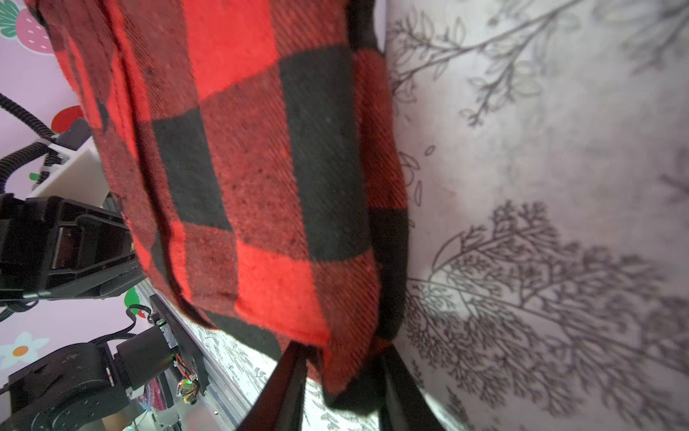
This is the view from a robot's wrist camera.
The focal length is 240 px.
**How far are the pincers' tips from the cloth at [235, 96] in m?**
0.088 m.

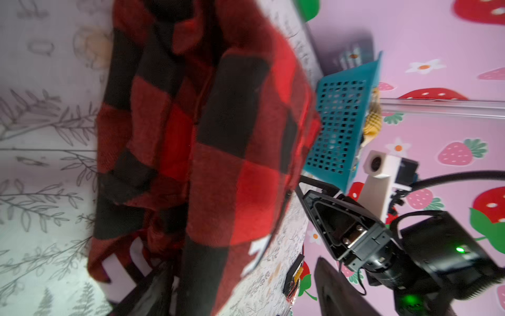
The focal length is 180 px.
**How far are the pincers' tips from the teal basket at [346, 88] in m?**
0.360 m.

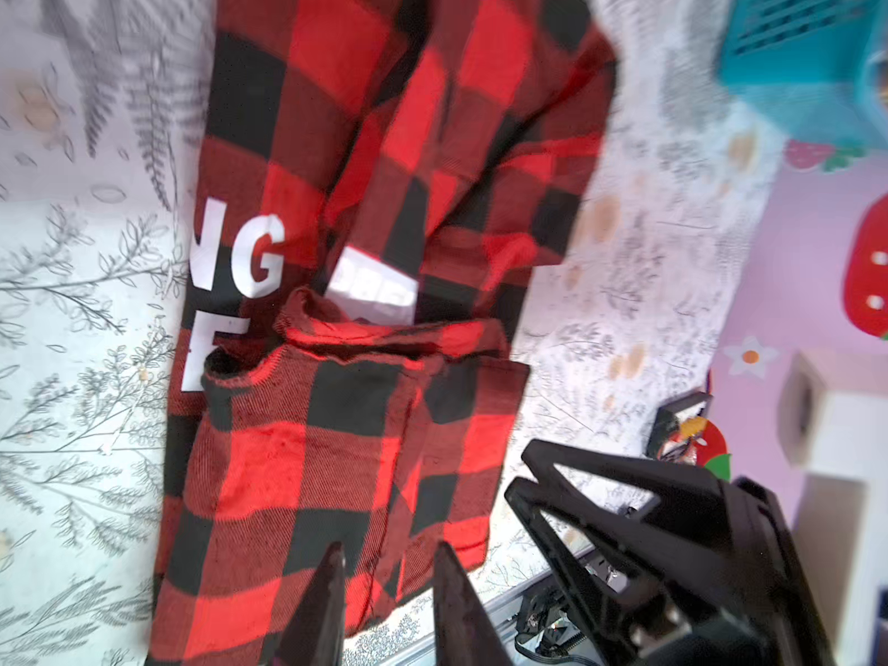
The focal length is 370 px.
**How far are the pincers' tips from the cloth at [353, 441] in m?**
0.084 m.

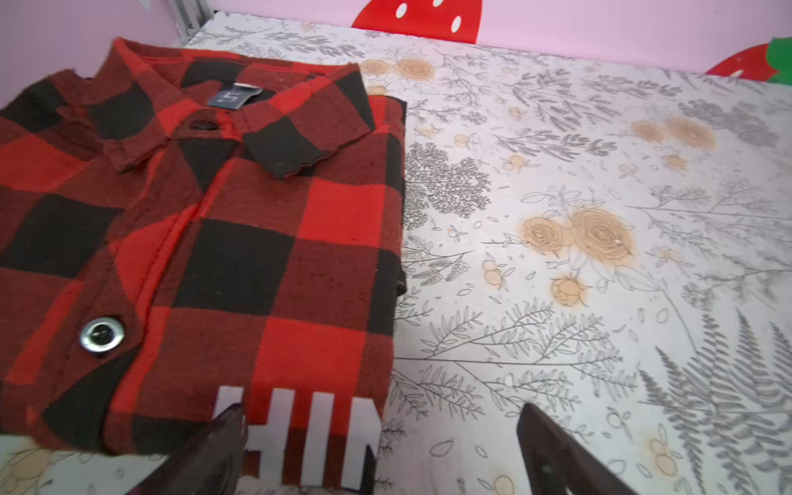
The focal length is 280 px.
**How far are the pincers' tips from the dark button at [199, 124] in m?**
0.163 m.

